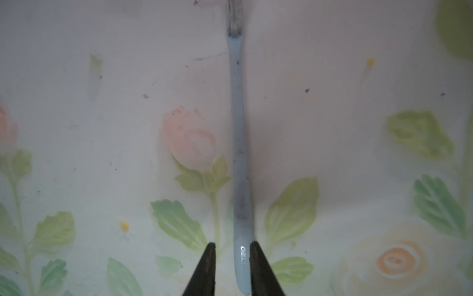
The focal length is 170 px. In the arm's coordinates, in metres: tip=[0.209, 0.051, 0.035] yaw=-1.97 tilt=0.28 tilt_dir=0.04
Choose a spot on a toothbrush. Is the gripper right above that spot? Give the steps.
Toothbrush: pixel (244, 231)
Going straight down, the gripper lands at: (237, 218)
Error right in the picture ≈ 0.005 m
Error up in the picture ≈ -0.009 m
Picture right, in the arm's axes = (cos(yaw), sin(yaw)) = (cos(-1.97), sin(-1.97)) = (-0.389, -0.921)
Picture up, in the arm's axes = (-sin(yaw), cos(yaw)) = (0.921, -0.389)
Move = error right × picture right + error up × picture up = 0.005 × (-0.389, -0.921) + (-0.009) × (0.921, -0.389) = (-0.010, -0.001) m
Goal = tip + move = (0.209, 0.051) + (-0.010, -0.001) = (0.199, 0.050) m
Length of the move = √((-0.010)² + (-0.001)²) = 0.010 m
Lined up (within 0.02 m)? 0.010 < 0.02, so yes
